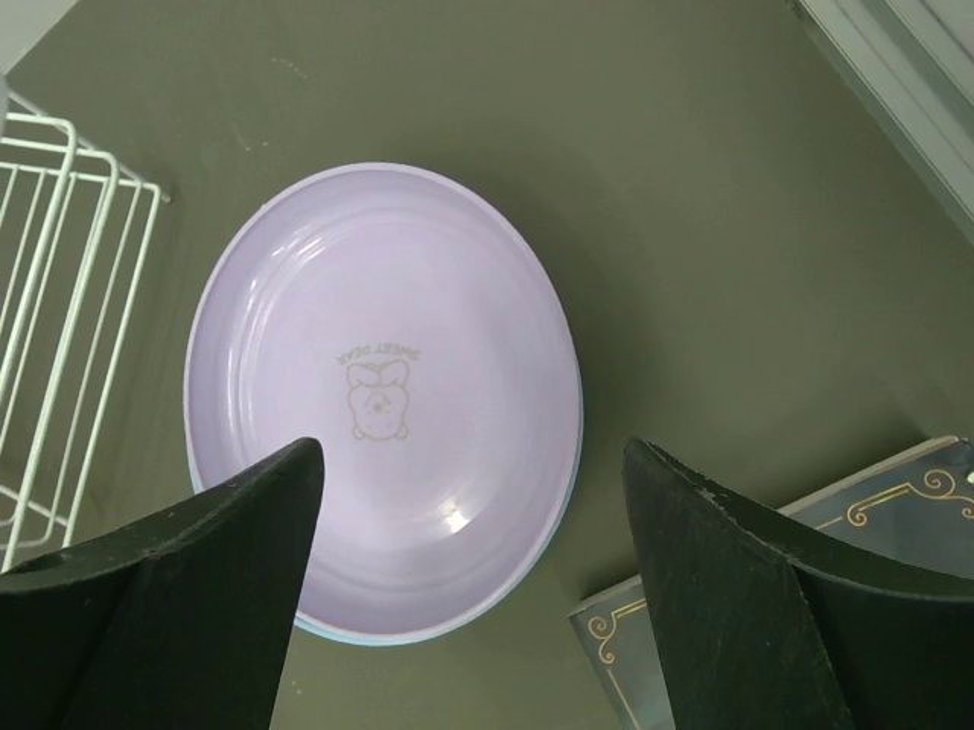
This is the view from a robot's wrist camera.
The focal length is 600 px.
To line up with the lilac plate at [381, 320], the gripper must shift left.
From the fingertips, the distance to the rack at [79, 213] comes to 36.5 centimetres.
